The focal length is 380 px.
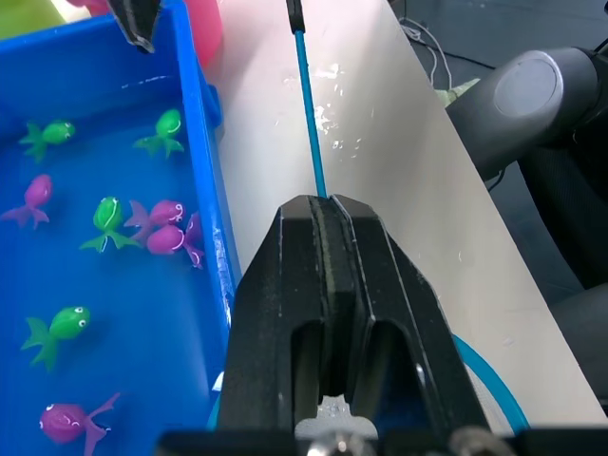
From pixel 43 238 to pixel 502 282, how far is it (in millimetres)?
305

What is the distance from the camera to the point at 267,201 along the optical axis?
25.5 cm

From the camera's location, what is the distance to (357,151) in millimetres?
280

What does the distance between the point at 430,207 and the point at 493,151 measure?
18.4cm

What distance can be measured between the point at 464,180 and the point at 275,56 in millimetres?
195

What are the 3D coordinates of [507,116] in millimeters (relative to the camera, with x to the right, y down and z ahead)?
(200, -106, 360)

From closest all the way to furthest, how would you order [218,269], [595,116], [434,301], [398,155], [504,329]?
[434,301] → [218,269] → [504,329] → [398,155] → [595,116]

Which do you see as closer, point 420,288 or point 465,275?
point 420,288

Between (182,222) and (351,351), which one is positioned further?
(182,222)

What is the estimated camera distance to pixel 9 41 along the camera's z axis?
0.247 metres

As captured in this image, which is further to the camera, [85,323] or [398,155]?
[398,155]

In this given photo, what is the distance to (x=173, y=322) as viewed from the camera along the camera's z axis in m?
0.223

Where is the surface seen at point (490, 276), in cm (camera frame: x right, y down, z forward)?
(11.7, 3.3, 23.2)

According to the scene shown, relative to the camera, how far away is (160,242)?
235 mm

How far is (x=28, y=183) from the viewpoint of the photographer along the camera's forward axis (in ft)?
0.892

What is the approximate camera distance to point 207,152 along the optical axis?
0.211 metres

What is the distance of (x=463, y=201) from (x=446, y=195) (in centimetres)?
1.2

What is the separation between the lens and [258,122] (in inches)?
11.63

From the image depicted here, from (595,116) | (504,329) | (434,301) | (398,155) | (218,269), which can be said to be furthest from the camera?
(595,116)

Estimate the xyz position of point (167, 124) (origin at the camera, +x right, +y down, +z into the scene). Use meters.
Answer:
(-0.102, -0.075, 0.278)

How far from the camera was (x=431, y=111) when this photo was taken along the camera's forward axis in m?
0.296

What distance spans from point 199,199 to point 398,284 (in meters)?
0.151

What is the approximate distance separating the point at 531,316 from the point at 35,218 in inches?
13.15
